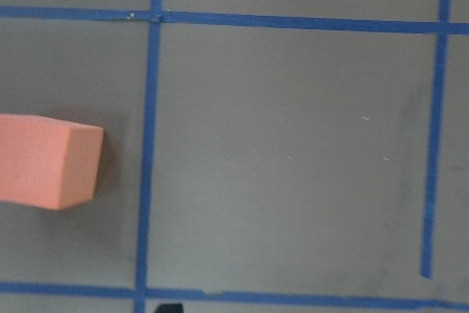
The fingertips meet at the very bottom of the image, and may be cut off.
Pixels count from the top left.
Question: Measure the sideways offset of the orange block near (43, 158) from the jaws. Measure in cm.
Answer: Left by 19.5 cm.

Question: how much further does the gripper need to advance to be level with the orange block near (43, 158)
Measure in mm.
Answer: ~194 mm.

